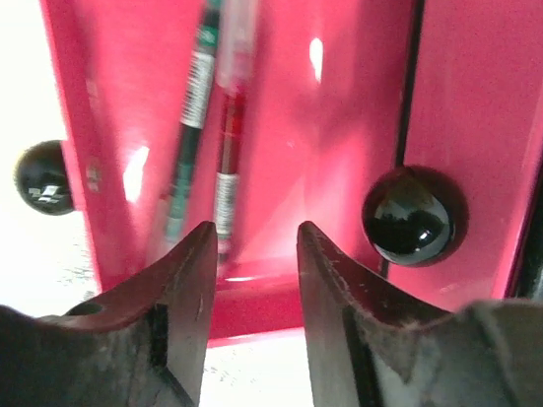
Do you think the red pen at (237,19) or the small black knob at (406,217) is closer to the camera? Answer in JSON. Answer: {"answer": "small black knob"}
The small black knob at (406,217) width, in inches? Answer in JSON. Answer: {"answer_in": 1}
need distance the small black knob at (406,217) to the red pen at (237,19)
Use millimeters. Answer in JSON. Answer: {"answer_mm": 100}
